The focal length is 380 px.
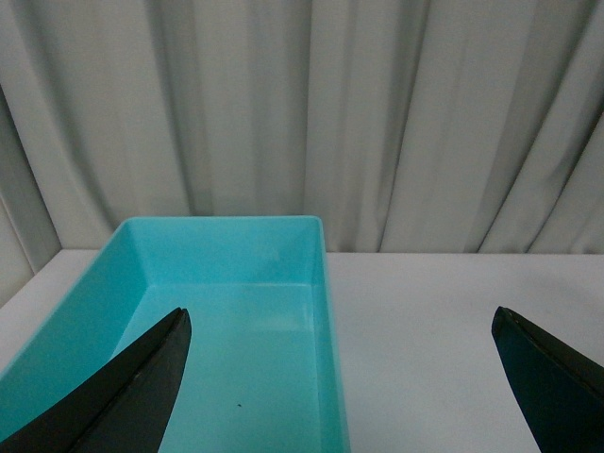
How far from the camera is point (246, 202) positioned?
52.4cm

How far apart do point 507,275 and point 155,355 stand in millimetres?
559

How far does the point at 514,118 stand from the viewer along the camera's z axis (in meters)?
0.459

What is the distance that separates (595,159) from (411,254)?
26.1 centimetres

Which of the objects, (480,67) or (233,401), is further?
(480,67)

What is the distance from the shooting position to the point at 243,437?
1.074 feet

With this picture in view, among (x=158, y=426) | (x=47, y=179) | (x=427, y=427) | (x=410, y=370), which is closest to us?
(x=158, y=426)

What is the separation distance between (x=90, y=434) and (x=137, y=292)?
449 mm

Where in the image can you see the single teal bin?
(227, 231)

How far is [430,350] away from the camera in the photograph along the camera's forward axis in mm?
417

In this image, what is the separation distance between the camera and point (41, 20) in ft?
1.318

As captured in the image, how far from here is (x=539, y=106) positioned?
0.453 m

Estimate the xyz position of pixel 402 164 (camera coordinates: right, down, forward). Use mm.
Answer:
(129, -86, 481)

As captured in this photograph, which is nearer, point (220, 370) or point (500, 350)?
point (500, 350)

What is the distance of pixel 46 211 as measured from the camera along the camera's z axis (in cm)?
53.3

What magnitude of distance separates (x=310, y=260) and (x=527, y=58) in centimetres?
34.1

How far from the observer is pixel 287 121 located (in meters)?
0.464

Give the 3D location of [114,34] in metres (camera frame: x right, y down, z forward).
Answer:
(-0.199, -0.211, 0.398)
